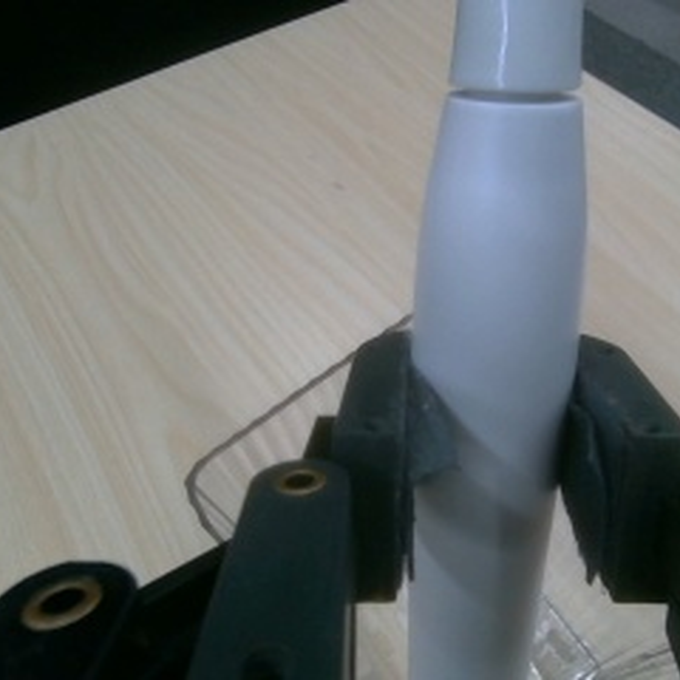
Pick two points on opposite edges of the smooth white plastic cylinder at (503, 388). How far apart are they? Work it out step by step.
Actual size ≈ 1.9 cm
Edges: (430, 383), (569, 394)
Size in pixels = √((569 - 430)² + (394 - 383)²) = 139 px
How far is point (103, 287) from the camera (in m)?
0.328
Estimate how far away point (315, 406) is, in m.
0.285
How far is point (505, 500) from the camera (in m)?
0.086
